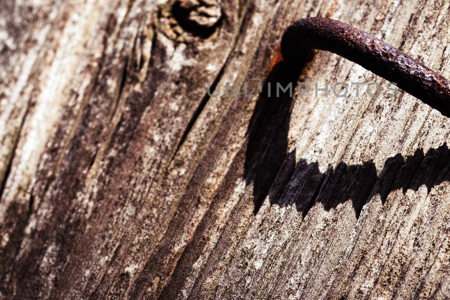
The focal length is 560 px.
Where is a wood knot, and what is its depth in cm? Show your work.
Location: (190, 16)
Opposite edges: (158, 23), (221, 9)
Size in pixels = sqrt((221 - 158)^2 + (23 - 9)^2) = 65 px
Physical size ≈ 1.1 cm
Distance = focal length * physical size / size in pixels = 560 * 1.1 / 65 = 9.5 cm
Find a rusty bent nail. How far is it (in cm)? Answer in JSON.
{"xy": [412, 81], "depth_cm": 7.2}
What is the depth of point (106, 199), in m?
0.09
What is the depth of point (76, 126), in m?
0.10
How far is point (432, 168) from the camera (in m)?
0.08
